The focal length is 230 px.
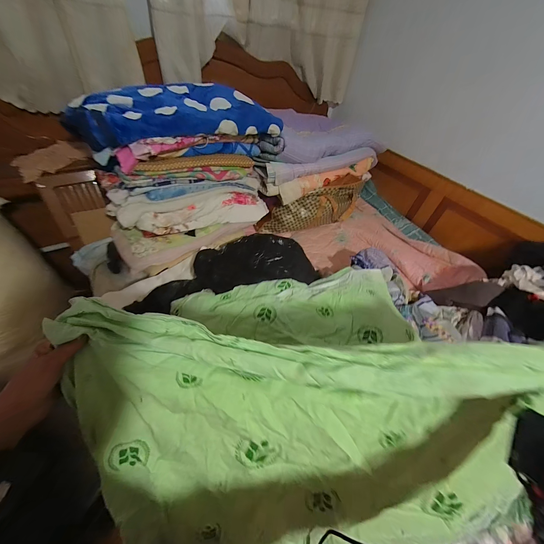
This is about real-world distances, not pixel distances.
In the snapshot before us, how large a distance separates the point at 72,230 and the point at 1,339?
1.778 ft

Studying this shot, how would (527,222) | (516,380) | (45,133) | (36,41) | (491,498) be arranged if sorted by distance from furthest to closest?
(527,222) → (45,133) → (36,41) → (491,498) → (516,380)

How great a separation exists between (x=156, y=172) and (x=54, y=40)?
2.415 ft

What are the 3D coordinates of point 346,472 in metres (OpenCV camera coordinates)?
(0.120, 0.322, 0.373)

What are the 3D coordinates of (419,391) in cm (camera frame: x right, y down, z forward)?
(18.8, 15.3, 29.8)

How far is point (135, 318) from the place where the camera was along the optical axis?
306mm

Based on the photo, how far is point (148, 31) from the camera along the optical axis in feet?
3.43

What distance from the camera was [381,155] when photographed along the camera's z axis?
1666mm

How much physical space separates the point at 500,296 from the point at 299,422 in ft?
3.22

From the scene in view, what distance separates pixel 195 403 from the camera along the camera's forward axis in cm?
34.2

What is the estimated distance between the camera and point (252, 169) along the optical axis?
43.09 inches

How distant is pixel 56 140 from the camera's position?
42.71 inches

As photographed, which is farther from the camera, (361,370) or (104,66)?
(104,66)

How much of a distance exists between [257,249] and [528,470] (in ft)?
2.81

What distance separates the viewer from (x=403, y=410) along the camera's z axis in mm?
357

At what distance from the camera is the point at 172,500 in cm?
36.1

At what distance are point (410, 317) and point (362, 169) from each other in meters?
0.95

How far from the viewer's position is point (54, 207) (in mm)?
1032

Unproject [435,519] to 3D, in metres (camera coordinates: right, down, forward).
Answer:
(0.271, 0.412, 0.386)

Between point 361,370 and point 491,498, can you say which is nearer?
point 361,370

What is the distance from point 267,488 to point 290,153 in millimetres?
1092

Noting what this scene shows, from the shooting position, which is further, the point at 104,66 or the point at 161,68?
the point at 161,68

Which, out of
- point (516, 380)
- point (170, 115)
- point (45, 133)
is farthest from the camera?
point (45, 133)
